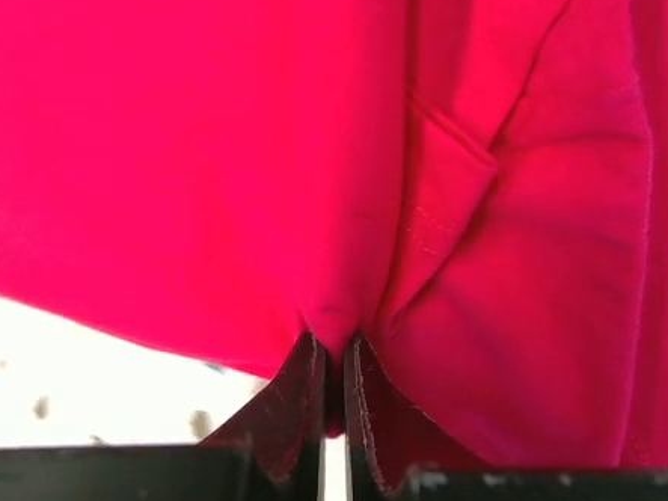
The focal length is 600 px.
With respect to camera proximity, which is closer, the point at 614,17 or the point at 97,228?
the point at 614,17

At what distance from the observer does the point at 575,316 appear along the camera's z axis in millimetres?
125

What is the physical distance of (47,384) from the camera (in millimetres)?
227

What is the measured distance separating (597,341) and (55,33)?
0.156 meters

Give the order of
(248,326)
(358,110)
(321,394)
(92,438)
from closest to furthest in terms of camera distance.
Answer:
1. (321,394)
2. (358,110)
3. (248,326)
4. (92,438)

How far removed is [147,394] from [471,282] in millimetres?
125

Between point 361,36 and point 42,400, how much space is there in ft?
0.622

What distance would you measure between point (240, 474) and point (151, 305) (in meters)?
0.135

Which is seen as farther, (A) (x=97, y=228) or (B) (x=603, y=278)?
(A) (x=97, y=228)

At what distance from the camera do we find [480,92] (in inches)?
4.94

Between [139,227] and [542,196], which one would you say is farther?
[139,227]

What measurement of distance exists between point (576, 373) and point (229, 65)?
0.106 metres

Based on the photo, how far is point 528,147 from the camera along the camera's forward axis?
123mm

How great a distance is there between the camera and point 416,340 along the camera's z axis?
0.139 metres

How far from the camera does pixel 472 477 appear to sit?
0.032 meters

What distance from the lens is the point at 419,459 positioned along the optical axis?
74 mm

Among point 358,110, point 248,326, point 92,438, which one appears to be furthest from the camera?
point 92,438

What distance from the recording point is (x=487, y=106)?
0.411ft

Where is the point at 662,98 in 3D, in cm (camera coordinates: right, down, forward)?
(6.3, -2.9, 11.3)

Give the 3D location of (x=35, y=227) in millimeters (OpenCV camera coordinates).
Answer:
(-87, -7, 174)

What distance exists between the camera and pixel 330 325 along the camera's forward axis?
0.133 metres

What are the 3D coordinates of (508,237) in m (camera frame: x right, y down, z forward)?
(0.038, -0.003, 0.128)

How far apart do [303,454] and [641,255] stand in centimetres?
8.1
